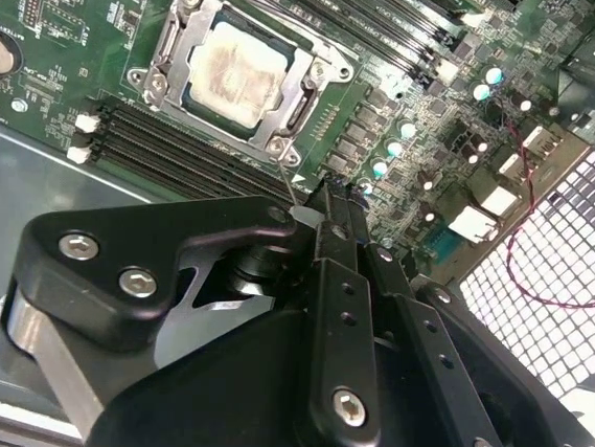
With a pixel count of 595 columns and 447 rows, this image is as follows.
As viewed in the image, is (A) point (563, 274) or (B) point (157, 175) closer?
(A) point (563, 274)

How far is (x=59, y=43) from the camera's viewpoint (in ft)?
0.696

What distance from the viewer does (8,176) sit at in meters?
0.214

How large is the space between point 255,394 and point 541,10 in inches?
8.71

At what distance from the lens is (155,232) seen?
0.271 feet

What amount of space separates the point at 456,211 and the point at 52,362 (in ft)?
0.683

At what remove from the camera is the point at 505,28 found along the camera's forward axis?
200 mm

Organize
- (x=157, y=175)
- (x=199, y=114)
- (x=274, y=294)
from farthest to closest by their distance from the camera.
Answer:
1. (x=157, y=175)
2. (x=199, y=114)
3. (x=274, y=294)

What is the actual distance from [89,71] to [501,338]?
0.249m

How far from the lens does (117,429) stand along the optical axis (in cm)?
5.3

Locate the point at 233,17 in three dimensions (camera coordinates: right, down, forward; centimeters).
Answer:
(-3.0, -9.8, 19.7)

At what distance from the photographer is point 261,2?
196mm

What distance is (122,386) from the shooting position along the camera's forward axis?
2.53 inches

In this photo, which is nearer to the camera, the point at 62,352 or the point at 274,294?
the point at 62,352

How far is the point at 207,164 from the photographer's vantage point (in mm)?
243

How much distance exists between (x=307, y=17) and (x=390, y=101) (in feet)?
0.197

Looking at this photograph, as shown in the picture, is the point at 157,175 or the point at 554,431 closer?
the point at 554,431

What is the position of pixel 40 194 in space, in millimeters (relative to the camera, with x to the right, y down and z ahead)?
(-132, -15, 215)

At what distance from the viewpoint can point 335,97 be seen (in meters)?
0.222

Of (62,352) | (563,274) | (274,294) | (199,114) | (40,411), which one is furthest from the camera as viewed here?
(199,114)

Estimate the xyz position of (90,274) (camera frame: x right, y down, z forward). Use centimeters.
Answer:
(-3.3, 0.8, 6.7)

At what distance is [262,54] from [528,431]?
0.611ft
